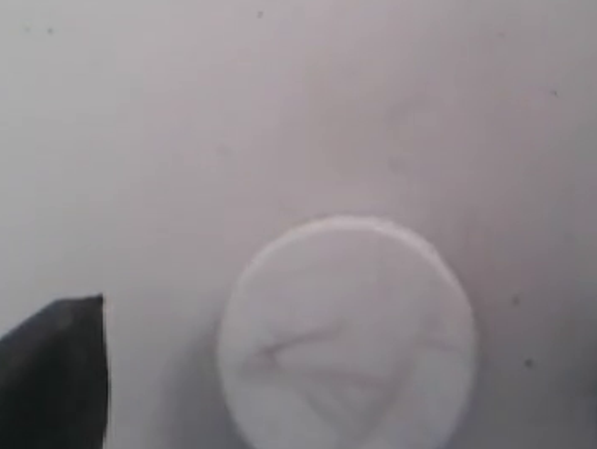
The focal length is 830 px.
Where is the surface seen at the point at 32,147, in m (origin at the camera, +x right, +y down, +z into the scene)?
(-0.048, -0.014, 0.154)

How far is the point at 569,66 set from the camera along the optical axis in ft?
0.462

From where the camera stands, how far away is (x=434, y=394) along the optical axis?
13.0 cm

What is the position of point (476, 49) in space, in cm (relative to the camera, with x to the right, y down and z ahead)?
(3.1, -3.1, 14.3)

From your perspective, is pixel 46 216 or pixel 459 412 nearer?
pixel 459 412

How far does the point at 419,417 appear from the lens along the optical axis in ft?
0.427

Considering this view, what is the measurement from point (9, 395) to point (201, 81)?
0.073m

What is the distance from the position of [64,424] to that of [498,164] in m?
0.080

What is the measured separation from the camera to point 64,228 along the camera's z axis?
153 millimetres

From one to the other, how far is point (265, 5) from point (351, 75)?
0.067 ft

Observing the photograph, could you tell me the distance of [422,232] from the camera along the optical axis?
0.472 ft

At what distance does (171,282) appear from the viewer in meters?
0.150

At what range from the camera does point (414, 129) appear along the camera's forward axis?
144 mm

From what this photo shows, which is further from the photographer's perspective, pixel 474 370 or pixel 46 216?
pixel 46 216

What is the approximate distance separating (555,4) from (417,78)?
0.028 meters

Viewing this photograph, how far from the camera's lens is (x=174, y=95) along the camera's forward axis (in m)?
0.151

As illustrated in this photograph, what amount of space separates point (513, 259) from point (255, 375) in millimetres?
47

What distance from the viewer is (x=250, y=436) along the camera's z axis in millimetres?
134

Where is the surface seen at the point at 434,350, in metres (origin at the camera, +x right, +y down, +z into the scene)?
(0.021, 0.019, 0.130)

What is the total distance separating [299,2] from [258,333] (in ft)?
0.195

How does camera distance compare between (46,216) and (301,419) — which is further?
(46,216)
